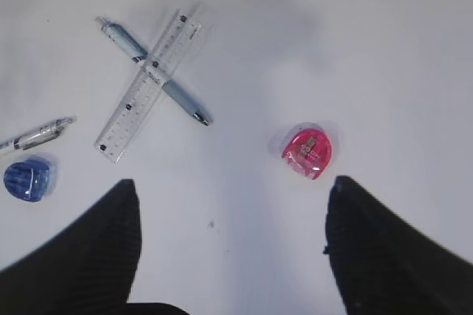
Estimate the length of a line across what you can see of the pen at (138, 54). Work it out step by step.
Physical size ≈ 15.0 cm
Edges: (100, 17), (208, 124)
Size in the image = √((208 − 100)² + (124 − 17)²) = 152 px
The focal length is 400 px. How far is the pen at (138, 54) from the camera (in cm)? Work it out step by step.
Depth = focal length × physical size ÷ size in the image = 400 × 15.0 ÷ 152 = 39.5 cm
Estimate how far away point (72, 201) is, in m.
0.402
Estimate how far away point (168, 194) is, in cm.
38.3
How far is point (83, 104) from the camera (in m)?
0.397
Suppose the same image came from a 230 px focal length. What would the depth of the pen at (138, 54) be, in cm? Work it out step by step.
Depth = focal length × physical size ÷ size in the image = 230 × 15.0 ÷ 152 = 22.7 cm
